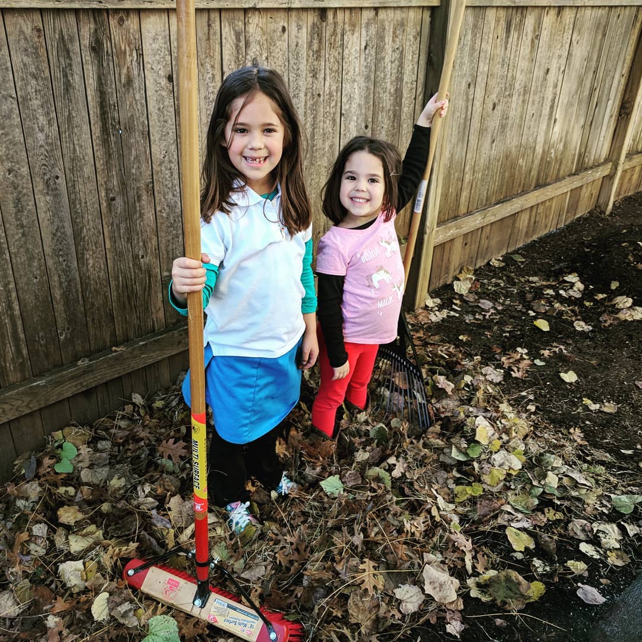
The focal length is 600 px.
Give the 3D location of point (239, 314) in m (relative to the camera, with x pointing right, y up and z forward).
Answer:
(-0.29, 0.02, 2.14)

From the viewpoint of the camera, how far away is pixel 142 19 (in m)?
2.49

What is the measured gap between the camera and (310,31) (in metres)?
3.12

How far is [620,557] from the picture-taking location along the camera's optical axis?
264 cm

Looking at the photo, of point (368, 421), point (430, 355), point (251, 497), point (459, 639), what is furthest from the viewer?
point (430, 355)

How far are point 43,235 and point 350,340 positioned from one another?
1399mm

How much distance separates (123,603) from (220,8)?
250 cm

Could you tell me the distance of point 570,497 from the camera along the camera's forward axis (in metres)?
2.94

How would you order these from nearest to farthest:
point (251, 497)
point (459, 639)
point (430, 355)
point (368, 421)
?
point (459, 639)
point (251, 497)
point (368, 421)
point (430, 355)

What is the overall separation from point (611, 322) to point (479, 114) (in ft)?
6.11

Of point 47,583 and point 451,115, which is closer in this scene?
point 47,583

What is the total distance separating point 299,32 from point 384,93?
32.0 inches

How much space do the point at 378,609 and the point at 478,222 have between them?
3.45 metres

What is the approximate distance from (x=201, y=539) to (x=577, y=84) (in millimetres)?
5275

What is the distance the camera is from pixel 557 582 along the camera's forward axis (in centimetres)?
253

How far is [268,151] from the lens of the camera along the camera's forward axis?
6.45 ft

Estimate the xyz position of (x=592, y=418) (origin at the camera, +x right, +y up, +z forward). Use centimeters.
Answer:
(160, -57, 352)

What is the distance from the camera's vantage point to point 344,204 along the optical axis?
2.53 metres

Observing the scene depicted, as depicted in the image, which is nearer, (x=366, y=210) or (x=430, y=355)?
(x=366, y=210)

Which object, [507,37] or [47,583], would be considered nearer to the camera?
[47,583]

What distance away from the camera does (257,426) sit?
92.5 inches

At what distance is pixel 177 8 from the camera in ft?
4.82

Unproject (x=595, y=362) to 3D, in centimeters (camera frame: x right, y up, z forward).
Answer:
(186, -28, 407)
